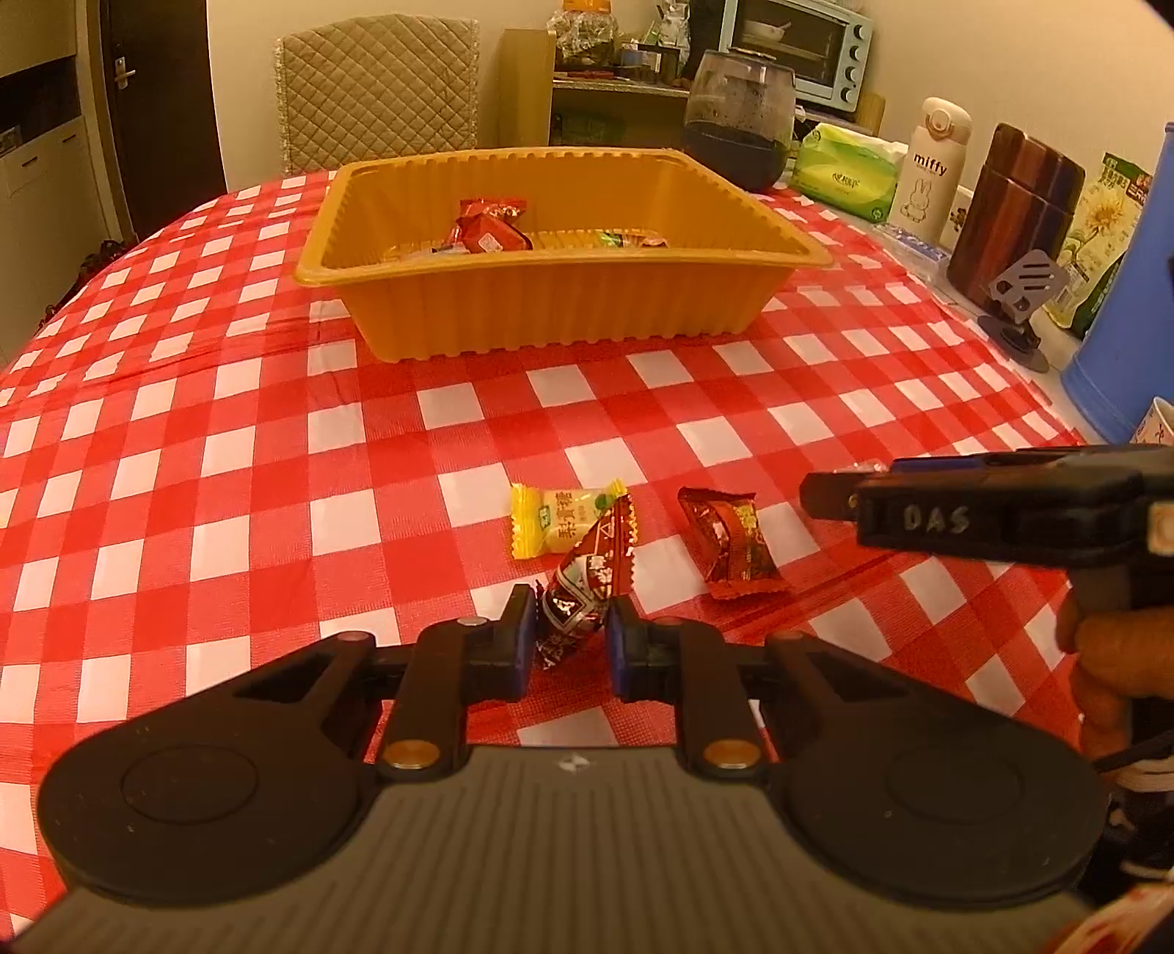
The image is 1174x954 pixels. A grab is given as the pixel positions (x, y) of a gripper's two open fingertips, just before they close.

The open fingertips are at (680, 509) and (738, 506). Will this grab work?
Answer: No

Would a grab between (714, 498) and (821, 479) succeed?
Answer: No

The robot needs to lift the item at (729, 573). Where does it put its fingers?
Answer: [[671, 557], [778, 536]]

